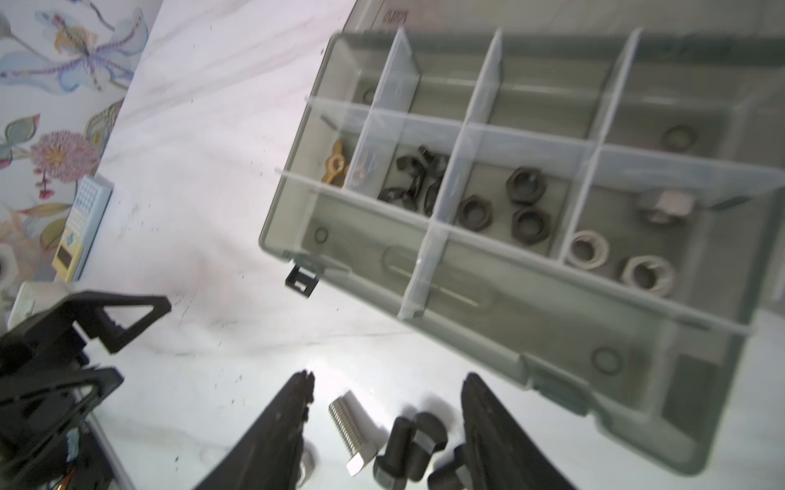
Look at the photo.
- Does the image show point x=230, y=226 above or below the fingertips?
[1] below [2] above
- [2] above
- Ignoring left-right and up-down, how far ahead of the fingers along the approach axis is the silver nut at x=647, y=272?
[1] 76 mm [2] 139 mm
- [1] 76 mm
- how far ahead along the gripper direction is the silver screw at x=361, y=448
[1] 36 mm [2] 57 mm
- [2] 57 mm
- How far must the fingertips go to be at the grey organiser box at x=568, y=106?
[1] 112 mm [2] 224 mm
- [2] 224 mm
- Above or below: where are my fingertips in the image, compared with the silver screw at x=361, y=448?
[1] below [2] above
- [2] above
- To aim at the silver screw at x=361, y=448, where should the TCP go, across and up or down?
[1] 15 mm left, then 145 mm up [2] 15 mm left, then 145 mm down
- [2] 15 mm left, then 145 mm down
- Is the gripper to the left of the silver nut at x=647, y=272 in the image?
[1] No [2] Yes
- [2] Yes
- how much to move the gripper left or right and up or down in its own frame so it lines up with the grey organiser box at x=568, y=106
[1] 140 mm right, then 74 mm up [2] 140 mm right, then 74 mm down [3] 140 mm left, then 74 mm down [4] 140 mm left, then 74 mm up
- [1] 140 mm right, then 74 mm up
